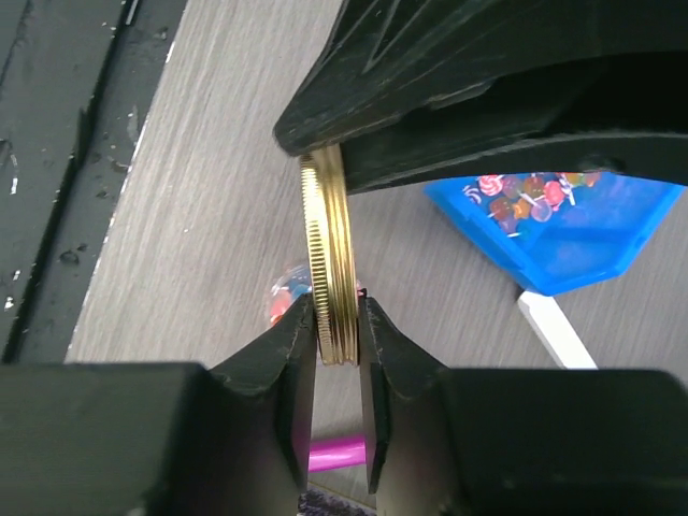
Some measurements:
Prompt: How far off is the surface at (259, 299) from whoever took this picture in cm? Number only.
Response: 38.1

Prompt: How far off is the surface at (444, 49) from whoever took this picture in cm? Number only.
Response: 7.9

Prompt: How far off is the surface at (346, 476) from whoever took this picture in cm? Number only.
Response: 41.5

